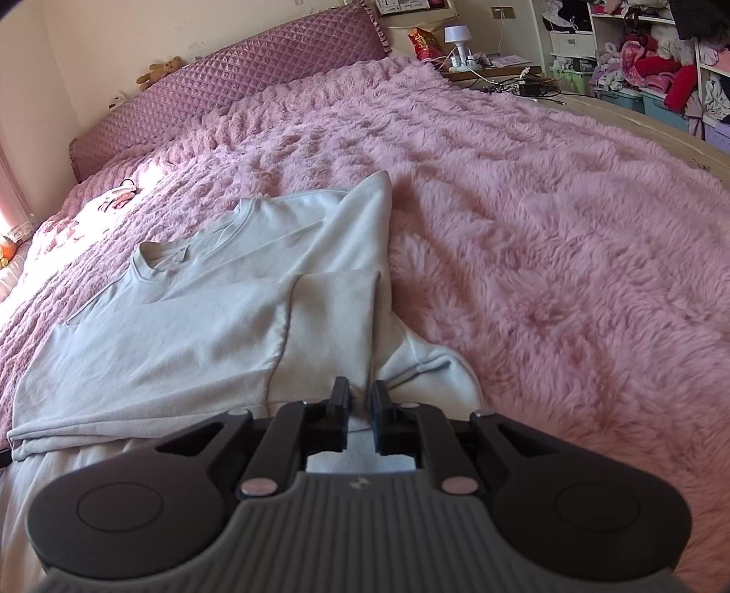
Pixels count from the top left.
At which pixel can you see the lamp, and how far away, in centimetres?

(458,44), 98.3 cm

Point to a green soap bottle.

Not in this picture.

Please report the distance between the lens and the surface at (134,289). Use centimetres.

34.5

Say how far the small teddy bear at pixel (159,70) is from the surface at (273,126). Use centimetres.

111.6

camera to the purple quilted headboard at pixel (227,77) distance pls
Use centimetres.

139.8

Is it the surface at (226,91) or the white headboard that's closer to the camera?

No white headboard visible.

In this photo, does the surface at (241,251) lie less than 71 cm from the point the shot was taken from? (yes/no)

Yes.

